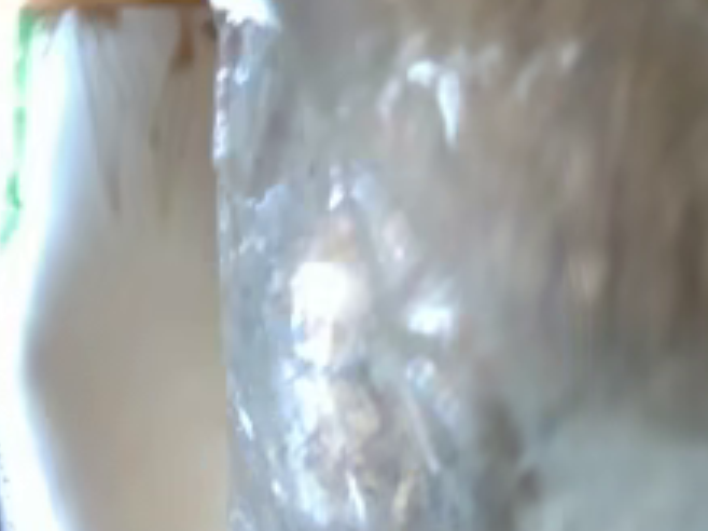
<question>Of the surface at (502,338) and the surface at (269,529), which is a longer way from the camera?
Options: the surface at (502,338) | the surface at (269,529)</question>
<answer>the surface at (269,529)</answer>
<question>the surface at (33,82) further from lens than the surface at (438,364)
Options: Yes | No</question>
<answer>Yes</answer>
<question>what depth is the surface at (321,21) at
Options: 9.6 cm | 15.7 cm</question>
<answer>15.7 cm</answer>
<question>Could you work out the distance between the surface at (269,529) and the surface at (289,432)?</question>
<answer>1.6 cm.</answer>
